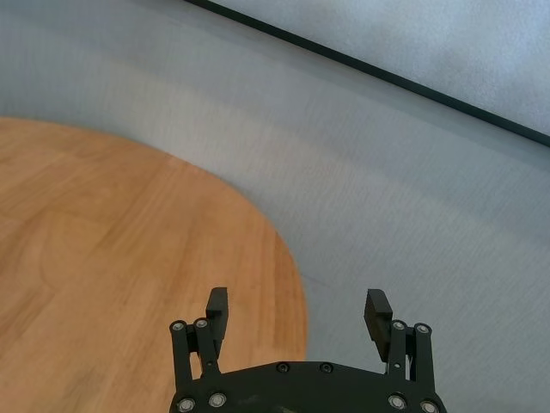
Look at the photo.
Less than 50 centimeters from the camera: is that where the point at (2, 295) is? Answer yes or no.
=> yes
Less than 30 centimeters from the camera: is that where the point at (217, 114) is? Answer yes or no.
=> no
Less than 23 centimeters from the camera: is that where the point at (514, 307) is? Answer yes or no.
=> no
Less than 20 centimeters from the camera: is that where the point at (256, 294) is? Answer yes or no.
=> no
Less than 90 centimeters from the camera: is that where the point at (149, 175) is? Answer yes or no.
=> yes
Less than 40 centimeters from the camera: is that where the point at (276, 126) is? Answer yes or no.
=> no
